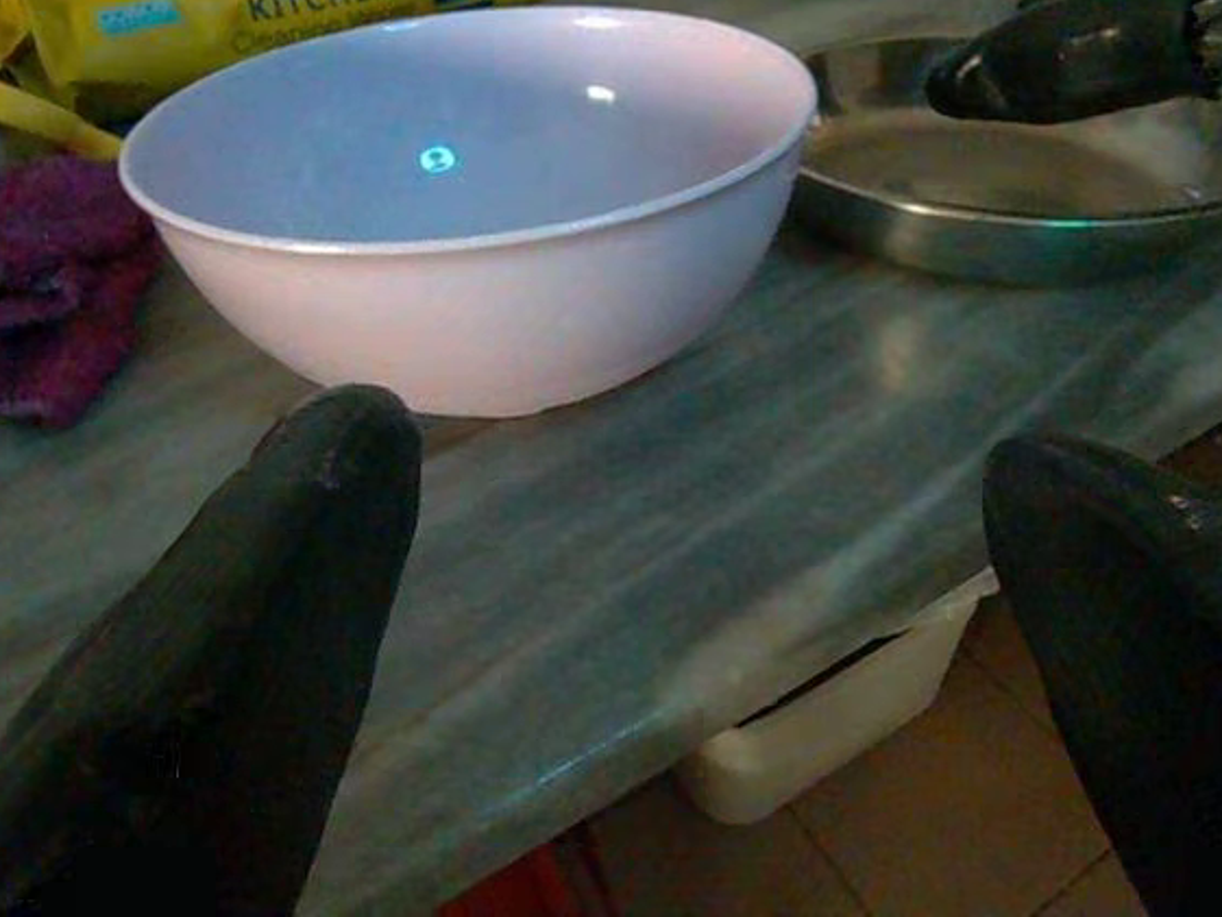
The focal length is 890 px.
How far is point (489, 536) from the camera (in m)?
0.174
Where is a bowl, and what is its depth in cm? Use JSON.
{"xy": [484, 199], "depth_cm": 23.9}
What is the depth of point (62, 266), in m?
0.220
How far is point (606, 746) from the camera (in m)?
0.141
